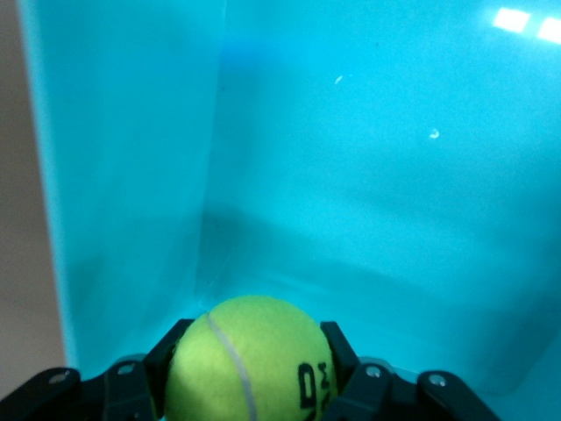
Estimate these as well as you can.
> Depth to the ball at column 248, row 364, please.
10.6 centimetres
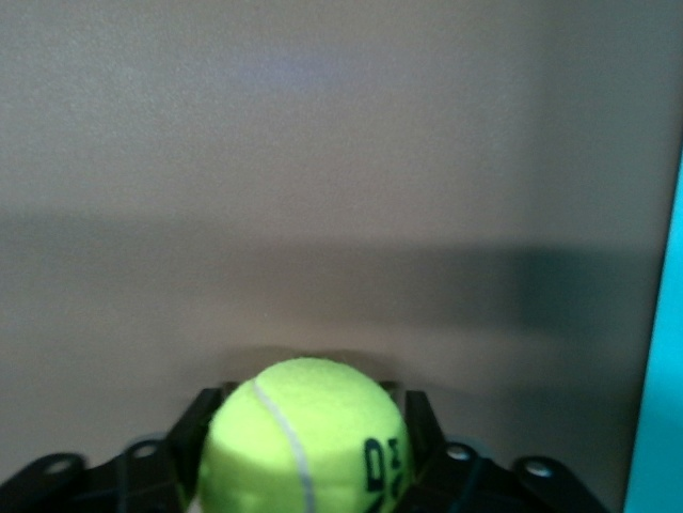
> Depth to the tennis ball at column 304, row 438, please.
11.1 centimetres
